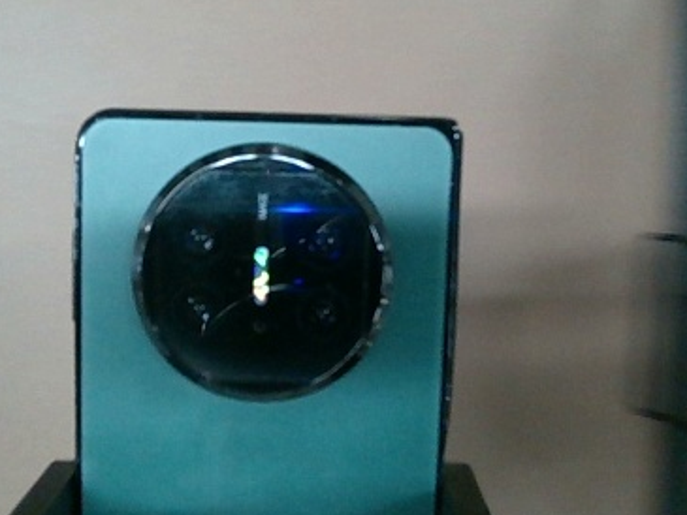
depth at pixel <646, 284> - 36.5 cm
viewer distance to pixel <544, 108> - 34.9 cm
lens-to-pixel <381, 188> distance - 13.8 cm
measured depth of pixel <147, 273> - 13.3 cm
